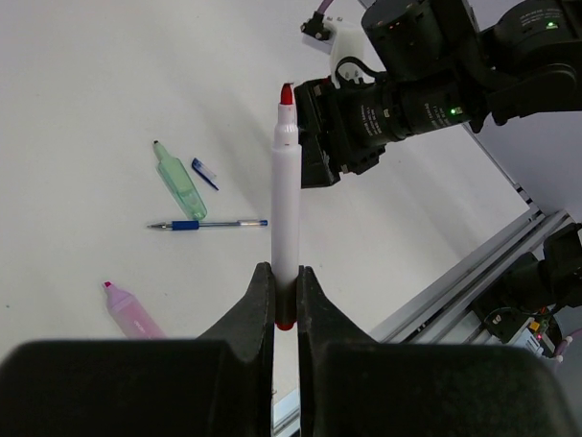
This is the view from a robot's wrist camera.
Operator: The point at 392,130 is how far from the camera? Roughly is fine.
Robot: The depth is 13 inches.
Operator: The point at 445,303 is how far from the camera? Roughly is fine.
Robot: The depth is 20 inches.
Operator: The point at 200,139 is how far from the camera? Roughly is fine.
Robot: The depth is 19 inches.
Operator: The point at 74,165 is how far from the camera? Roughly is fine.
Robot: The depth is 16 inches.
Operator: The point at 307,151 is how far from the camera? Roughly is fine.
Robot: The depth is 15 inches.
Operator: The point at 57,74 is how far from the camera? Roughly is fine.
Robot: The depth is 18 inches.
